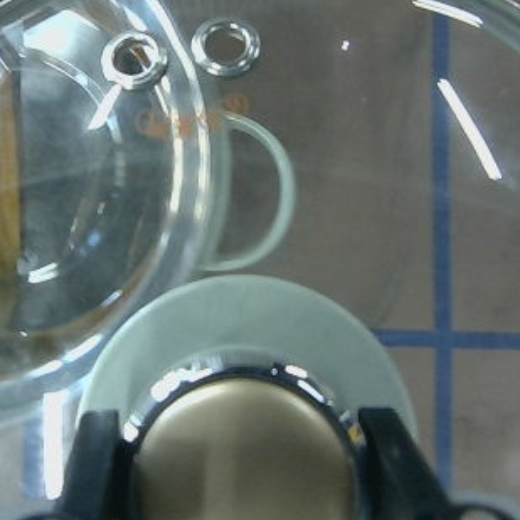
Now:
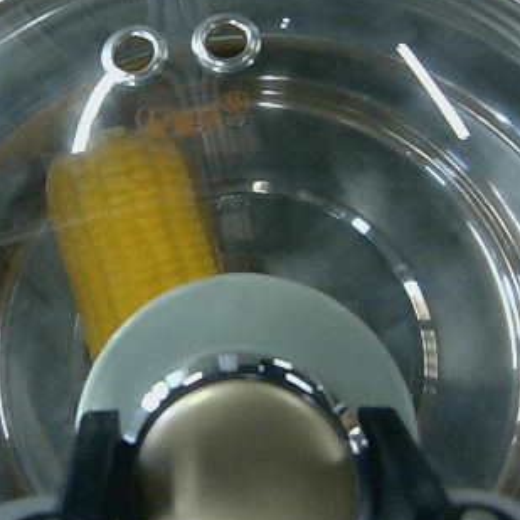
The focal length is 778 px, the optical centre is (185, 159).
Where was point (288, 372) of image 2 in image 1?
moved
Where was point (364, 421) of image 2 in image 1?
on the gripper
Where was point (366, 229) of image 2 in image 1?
[84, 84]
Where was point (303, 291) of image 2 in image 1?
moved
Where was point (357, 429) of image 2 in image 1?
moved
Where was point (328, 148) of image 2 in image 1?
hidden
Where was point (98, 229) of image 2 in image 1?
out of view
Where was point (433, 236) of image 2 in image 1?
hidden
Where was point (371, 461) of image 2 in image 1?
on the gripper
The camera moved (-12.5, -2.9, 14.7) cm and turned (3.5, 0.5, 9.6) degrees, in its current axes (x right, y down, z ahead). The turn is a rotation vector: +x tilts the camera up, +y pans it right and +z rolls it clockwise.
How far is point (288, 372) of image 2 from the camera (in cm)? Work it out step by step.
Same point in image 1: it moved, so can't triangulate
Depth: about 14.3 cm
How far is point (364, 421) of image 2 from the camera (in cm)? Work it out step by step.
Same point in image 1: it moves with the camera, so can't triangulate
Depth: about 14.9 cm
